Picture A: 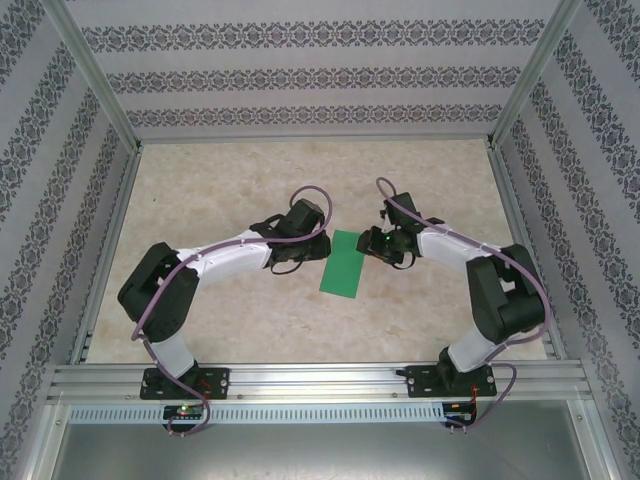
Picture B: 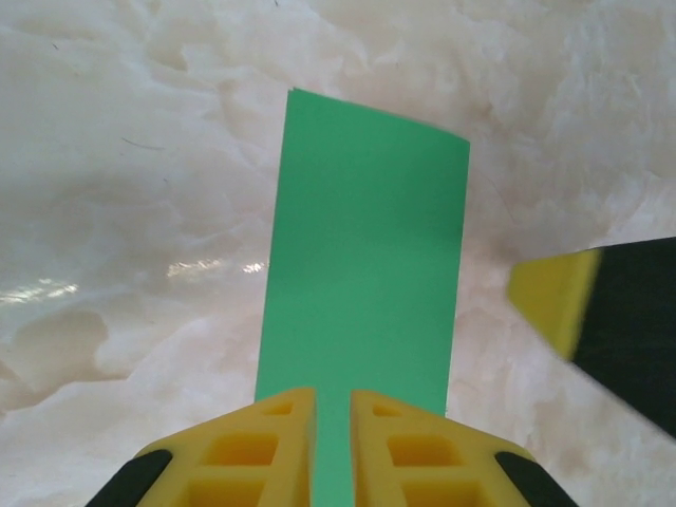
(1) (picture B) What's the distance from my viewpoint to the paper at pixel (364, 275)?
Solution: 7.2 in
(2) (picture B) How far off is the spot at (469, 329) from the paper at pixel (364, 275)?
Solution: 2.7 in
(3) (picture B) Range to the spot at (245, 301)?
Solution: 6.3 in
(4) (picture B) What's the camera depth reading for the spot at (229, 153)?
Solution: 6.2 in
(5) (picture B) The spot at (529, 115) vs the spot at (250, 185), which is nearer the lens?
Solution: The spot at (250, 185)
